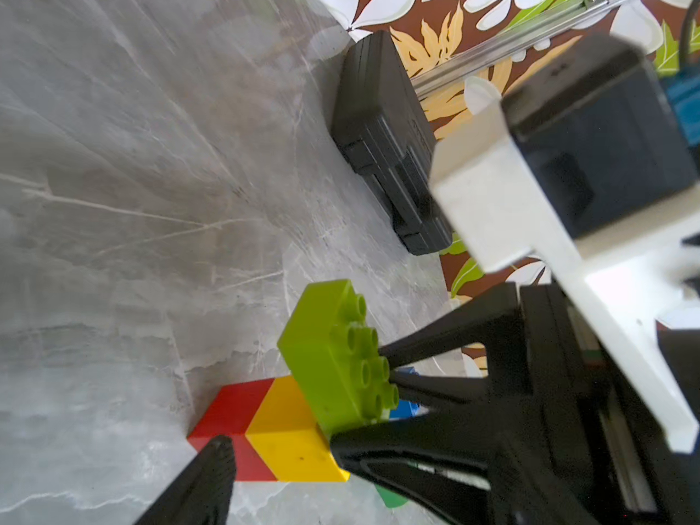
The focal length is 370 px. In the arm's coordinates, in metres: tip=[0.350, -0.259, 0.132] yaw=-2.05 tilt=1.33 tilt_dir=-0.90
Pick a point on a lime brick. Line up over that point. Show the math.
Lime brick: pixel (328, 356)
Going straight down, the gripper lands at: (99, 482)
Offset right in the image ≈ 0.005 m
Offset up in the image ≈ 0.030 m
Image right, in the arm's axes = (cos(yaw), sin(yaw)) = (cos(-2.05), sin(-2.05)) = (-0.461, -0.887)
Image up, in the arm's axes = (-sin(yaw), cos(yaw)) = (0.887, -0.461)
Move = offset right * image right + offset up * image up = 0.005 * (-0.461, -0.887) + 0.030 * (0.887, -0.461) = (0.024, -0.018) m
Target = tip + move = (0.350, -0.259) + (0.024, -0.018) = (0.374, -0.277) m
Length of the move = sqrt(0.024^2 + (-0.018)^2) = 0.030 m
Lined up already (within 0.02 m)? 0.030 >= 0.02, so no
